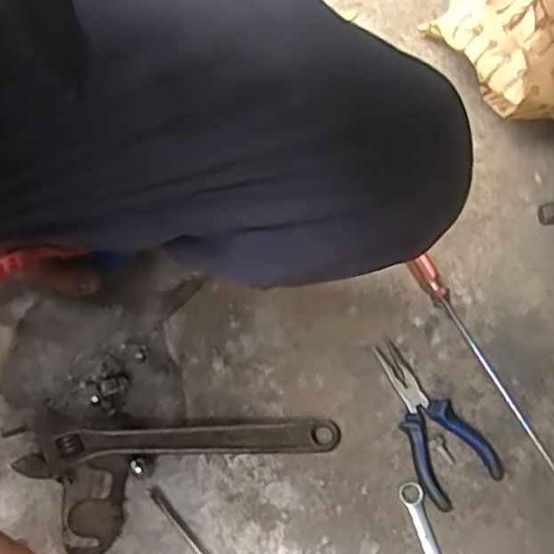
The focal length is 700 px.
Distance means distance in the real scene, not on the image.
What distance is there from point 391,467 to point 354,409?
66 mm

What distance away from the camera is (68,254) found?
688mm

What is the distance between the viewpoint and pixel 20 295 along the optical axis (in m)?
0.709

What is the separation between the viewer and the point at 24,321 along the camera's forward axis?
70.9 centimetres

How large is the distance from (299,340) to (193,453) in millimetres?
149

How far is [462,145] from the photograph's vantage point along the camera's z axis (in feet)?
1.361

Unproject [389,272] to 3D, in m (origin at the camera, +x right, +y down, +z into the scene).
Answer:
(0.113, -0.002, 0.697)

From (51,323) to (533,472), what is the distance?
0.483 meters

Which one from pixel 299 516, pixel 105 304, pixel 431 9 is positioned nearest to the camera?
pixel 299 516

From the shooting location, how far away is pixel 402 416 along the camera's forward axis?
63.4 cm

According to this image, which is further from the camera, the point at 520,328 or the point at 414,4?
the point at 414,4

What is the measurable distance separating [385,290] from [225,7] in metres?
0.350

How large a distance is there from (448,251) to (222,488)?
0.321m

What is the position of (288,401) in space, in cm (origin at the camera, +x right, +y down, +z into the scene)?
(1.1, 12.0, 65.0)

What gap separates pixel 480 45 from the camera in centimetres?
70.2

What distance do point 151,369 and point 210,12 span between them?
36.1 centimetres

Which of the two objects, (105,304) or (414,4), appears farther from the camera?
(414,4)

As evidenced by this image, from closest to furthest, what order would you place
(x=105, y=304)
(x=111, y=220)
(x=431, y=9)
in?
(x=111, y=220) → (x=105, y=304) → (x=431, y=9)

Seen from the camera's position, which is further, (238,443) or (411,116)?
(238,443)

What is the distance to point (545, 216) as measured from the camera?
0.362 metres

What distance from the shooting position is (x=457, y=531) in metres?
0.590

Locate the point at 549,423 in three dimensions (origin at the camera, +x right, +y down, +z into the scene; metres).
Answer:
(0.251, 0.137, 0.621)

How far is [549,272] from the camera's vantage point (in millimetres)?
686
